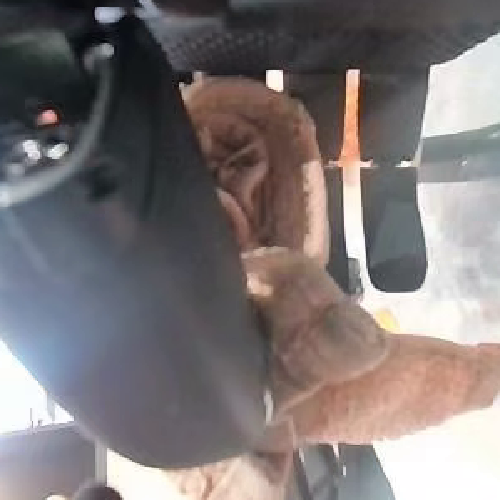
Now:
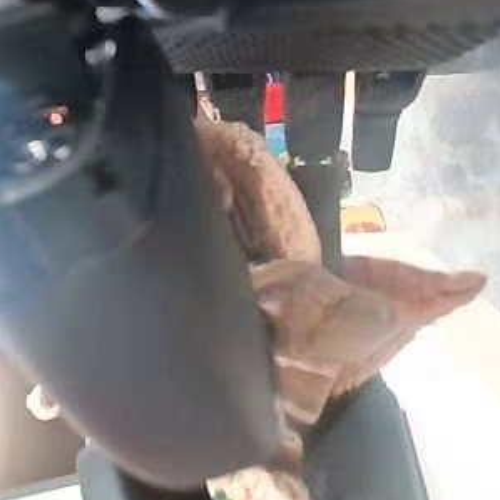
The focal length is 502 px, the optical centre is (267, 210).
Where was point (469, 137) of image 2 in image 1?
[478, 240]
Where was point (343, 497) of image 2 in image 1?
out of view
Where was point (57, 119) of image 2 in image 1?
moved
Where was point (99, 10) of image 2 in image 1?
on the gripper
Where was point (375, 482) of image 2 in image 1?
out of view
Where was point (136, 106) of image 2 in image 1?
on the gripper
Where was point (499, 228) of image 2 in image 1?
out of view
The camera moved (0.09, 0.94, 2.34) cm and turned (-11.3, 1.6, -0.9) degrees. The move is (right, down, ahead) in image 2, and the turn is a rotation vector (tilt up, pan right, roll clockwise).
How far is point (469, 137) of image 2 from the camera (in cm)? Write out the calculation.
Match in image 1: (478, 240)
Lens distortion: small
With the camera's turn undone = (478, 240) rotated by (11.3, -1.6, 0.9) degrees = (463, 144)
Shift in y = 144 - 137 = 7 px, too small to triangulate
Depth by eye: about 91.2 cm
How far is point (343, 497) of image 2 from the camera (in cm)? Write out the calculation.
Match in image 1: out of view, so can't triangulate
Depth by eye: about 13.0 cm
